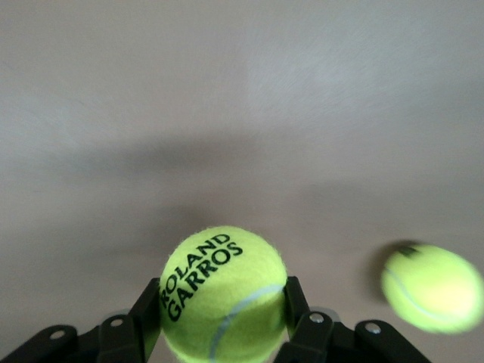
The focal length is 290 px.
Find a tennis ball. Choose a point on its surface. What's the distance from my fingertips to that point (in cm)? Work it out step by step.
Where the fingertips would meet: at (224, 289), depth ≈ 16.4 cm
Tennis ball: at (222, 281), depth ≈ 11.9 cm
Ahead = object depth − fingertip depth = 11.9 − 16.4 = -4.5 cm
Right of the fingertips ≈ 0.2 cm
Down from the fingertips ≈ -1.9 cm
Distance = √(ahead² + right² + down²) = √((-4.5)² + 0.2² + (-1.9)²) = 4.9 cm
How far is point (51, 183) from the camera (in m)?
0.258
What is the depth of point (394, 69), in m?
0.229
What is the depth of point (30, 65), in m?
0.236
